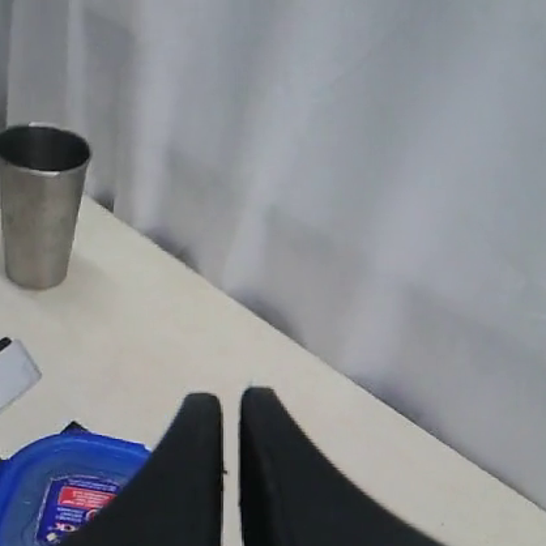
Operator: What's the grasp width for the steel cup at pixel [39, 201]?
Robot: About 76 millimetres.
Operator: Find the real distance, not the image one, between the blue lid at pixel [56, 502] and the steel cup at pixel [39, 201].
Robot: About 386 millimetres.
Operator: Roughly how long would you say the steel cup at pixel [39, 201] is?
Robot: About 173 millimetres.
